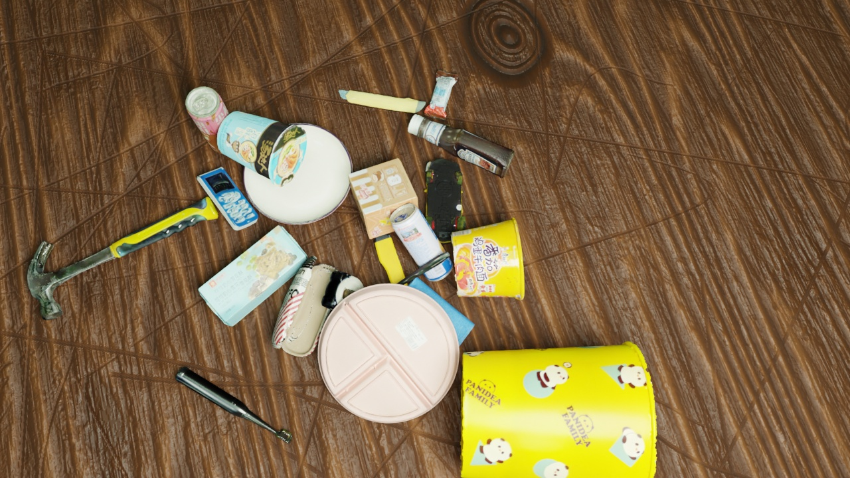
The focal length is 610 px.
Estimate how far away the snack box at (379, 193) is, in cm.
105.2
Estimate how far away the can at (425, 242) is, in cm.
101.7
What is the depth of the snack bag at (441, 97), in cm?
115.4
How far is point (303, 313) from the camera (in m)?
0.976
